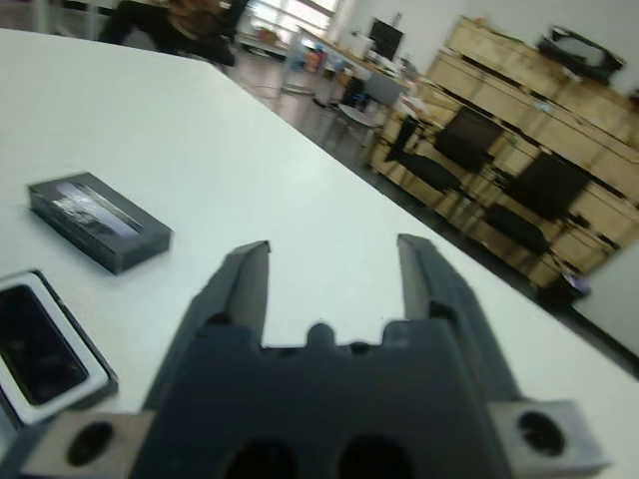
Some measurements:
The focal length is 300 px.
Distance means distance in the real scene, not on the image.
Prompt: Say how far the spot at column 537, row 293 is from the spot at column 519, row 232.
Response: Close to 62.1 centimeters.

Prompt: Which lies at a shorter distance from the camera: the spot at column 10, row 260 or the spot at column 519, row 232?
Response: The spot at column 10, row 260 sits closer.

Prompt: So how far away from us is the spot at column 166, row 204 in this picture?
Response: Depth: 33.3 centimeters.

